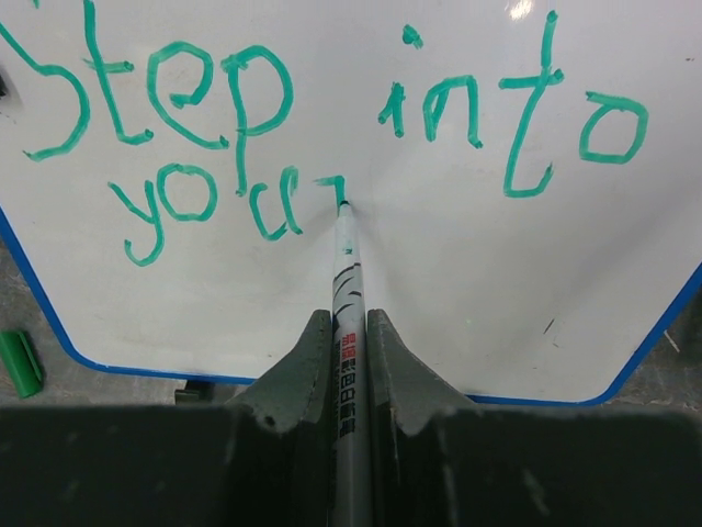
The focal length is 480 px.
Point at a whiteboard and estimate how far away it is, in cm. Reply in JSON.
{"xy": [558, 142], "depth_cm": 15.6}
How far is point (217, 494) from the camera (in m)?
0.029
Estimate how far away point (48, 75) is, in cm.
15.1
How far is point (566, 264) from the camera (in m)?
0.191
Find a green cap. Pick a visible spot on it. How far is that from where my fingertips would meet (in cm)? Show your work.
Where the fingertips would meet: at (353, 319), depth ≈ 14.9 cm
Green cap: at (12, 345), depth ≈ 27.6 cm
Forward = object depth - fingertip depth = 27.6 - 14.9 = 12.7 cm
Right of the fingertips ≈ -20.2 cm
Down from the fingertips ≈ 3.0 cm
Distance = sqrt(forward^2 + right^2 + down^2) = sqrt(12.7^2 + (-20.2)^2 + 3.0^2) = 24.0 cm
